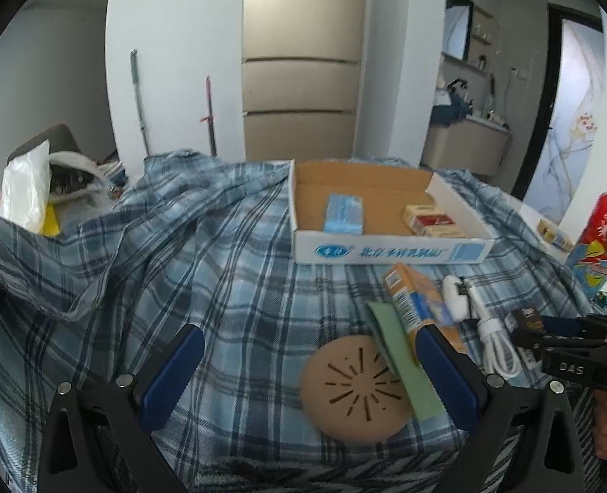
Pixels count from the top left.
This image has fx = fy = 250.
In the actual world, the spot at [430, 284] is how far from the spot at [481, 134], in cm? 166.7
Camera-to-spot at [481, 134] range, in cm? 123.9
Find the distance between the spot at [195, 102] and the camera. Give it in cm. 128.6
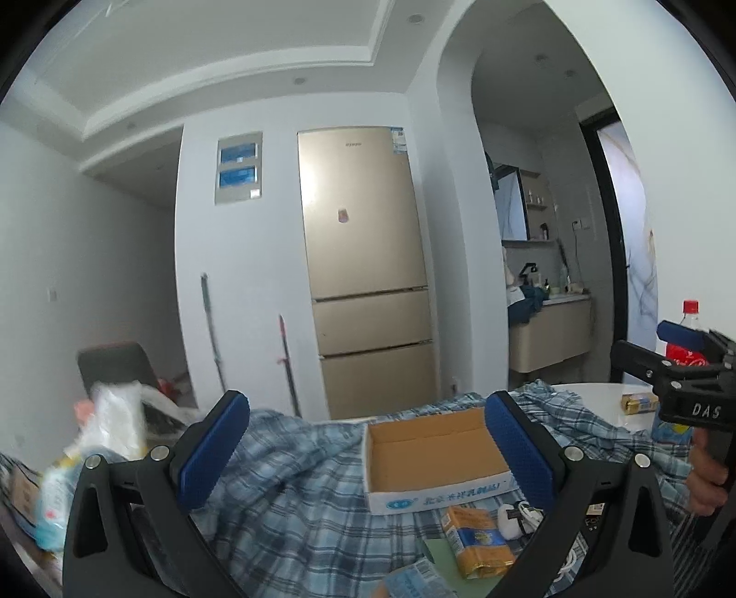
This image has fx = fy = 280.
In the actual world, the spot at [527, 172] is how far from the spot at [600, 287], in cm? 107.5
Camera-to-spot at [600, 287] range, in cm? 156.9
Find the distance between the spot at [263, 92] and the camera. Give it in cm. 148.1
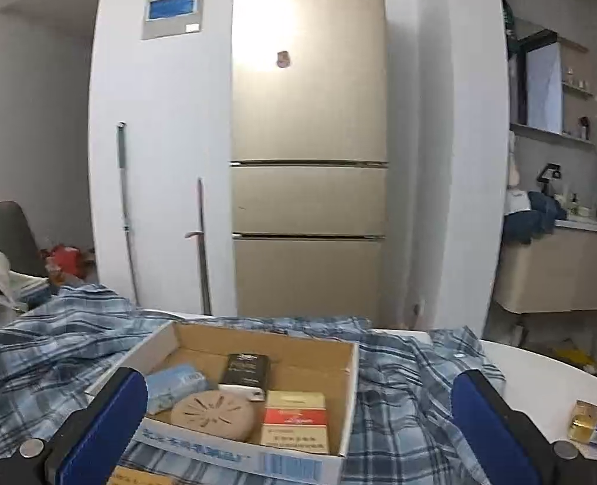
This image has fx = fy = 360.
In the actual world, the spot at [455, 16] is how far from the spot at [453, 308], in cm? 116.4
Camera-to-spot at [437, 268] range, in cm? 135.7
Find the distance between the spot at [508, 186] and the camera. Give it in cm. 124.9
